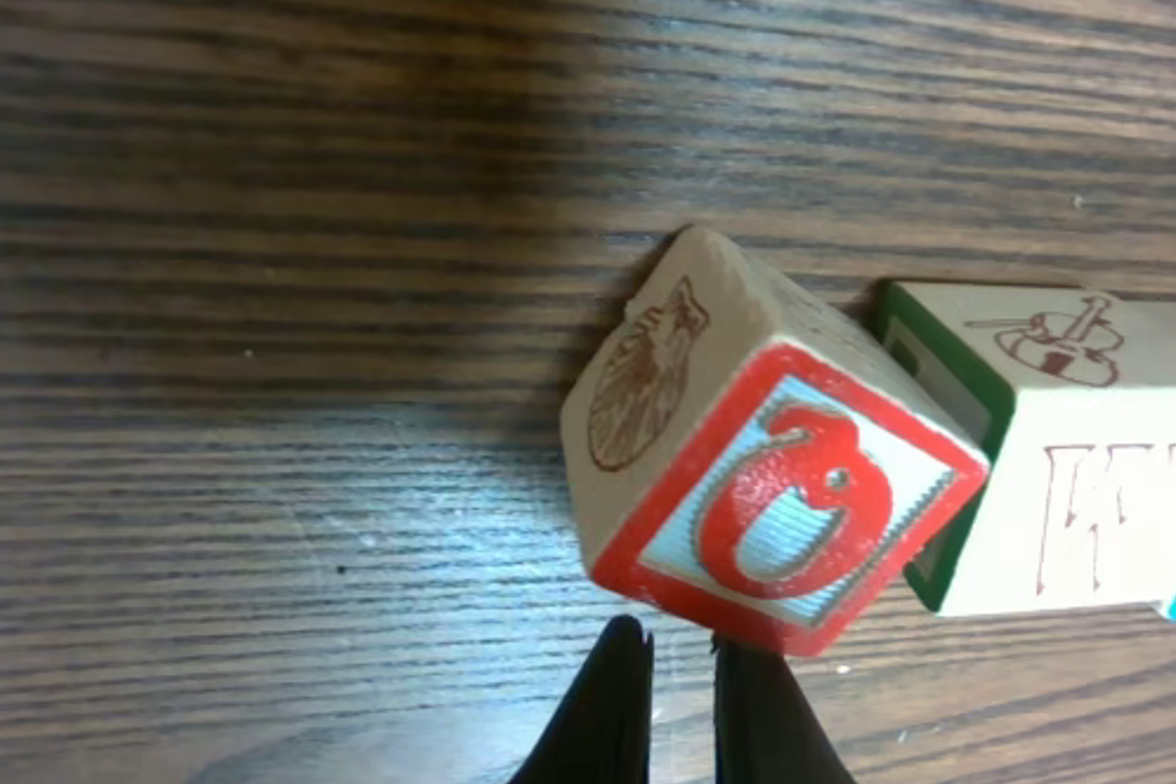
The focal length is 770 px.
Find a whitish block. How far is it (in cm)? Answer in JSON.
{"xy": [773, 466], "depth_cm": 6.7}
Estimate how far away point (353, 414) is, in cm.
9.1
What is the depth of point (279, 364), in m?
0.09
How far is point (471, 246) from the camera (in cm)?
8.4
